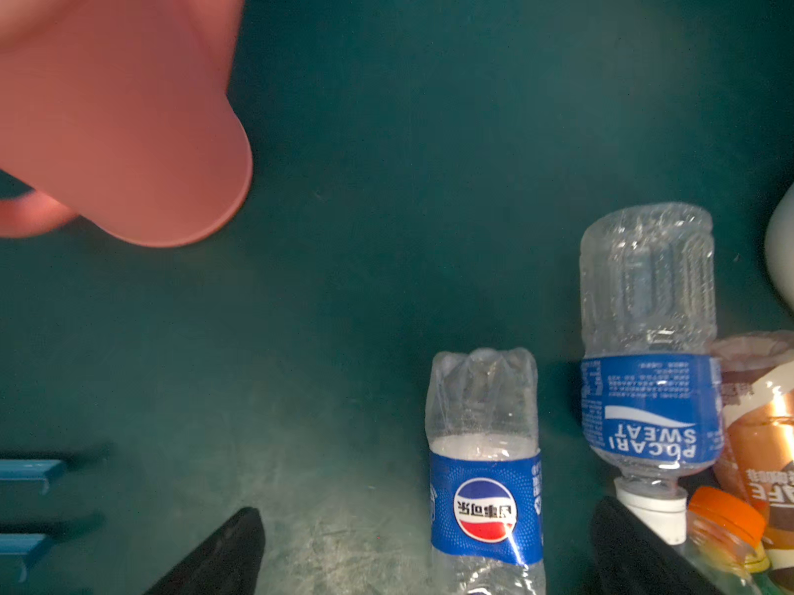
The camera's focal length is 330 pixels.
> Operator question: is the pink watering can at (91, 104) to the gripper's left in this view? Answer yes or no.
yes
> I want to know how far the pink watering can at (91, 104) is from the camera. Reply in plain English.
Close to 4.1 in.
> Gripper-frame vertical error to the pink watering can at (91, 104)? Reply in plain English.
I'd say 3.9 in up.
